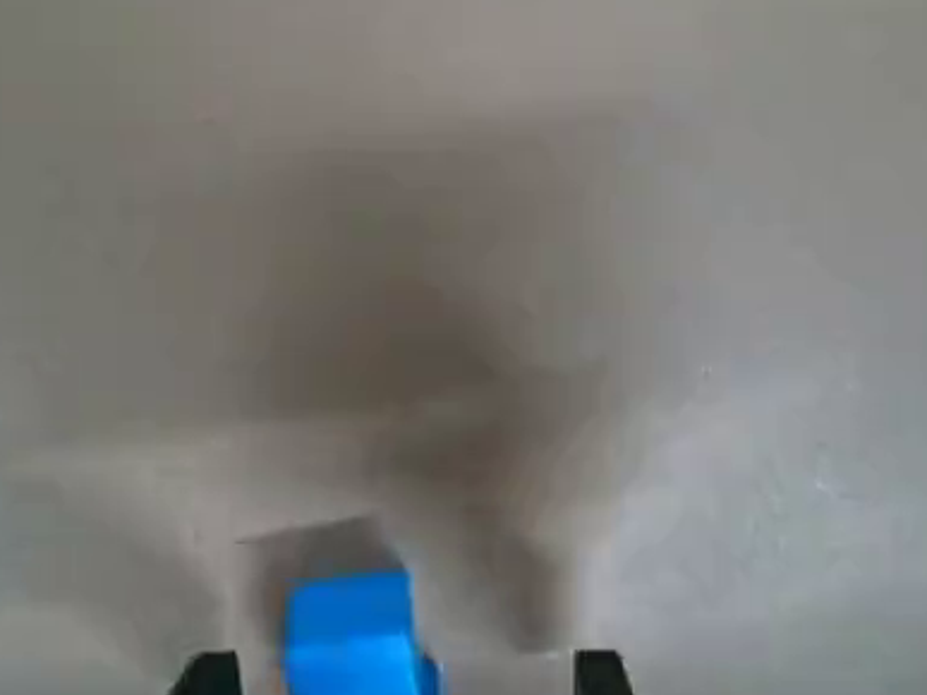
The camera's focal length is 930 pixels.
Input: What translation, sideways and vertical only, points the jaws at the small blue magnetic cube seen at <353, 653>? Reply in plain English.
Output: Just 0.007 m left and 0.015 m up.
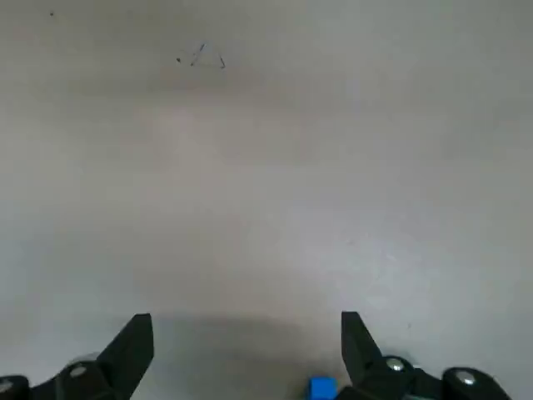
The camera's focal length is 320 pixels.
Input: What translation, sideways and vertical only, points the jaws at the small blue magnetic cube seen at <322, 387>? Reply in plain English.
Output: Just 0.054 m right and 0.113 m down.
